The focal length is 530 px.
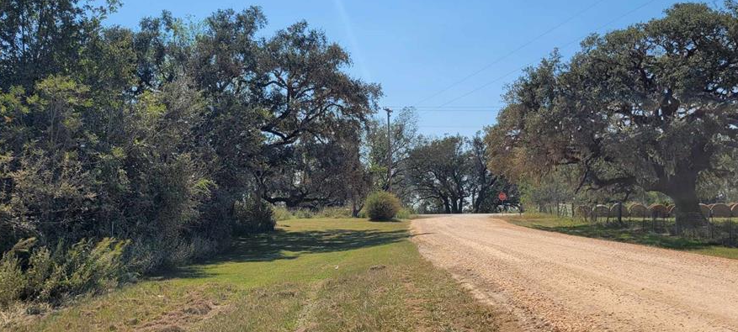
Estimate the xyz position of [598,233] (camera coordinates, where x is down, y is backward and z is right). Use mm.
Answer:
(3203, -25100, 10932)

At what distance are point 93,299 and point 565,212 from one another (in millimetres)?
37782

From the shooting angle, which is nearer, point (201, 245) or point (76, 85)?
point (76, 85)

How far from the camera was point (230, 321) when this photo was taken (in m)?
8.51

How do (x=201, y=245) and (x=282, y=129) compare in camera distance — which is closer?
(x=201, y=245)

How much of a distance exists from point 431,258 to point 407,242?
6.38 metres

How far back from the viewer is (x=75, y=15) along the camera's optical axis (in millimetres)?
17539

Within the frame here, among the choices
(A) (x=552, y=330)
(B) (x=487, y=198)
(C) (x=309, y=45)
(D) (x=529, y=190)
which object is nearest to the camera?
(A) (x=552, y=330)

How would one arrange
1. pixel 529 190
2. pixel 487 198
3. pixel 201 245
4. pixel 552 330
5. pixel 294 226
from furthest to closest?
1. pixel 487 198
2. pixel 529 190
3. pixel 294 226
4. pixel 201 245
5. pixel 552 330

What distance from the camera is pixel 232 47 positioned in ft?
92.3

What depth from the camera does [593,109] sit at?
25.1 meters

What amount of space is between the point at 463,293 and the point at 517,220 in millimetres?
29648

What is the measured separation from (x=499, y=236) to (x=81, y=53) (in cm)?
1728

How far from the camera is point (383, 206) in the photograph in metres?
42.3

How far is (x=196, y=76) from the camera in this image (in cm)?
2604

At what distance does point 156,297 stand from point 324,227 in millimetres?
26897

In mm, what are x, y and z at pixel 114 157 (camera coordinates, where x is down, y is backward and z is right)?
(-242, -15087, -7323)

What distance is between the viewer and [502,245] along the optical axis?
18.5 m

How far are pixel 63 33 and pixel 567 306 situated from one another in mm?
17167

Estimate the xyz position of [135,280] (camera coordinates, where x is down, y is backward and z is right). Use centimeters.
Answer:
(286, -1313, -583)

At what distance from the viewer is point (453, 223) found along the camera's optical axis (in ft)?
111

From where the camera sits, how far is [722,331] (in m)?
6.49

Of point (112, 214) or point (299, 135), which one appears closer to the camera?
point (112, 214)
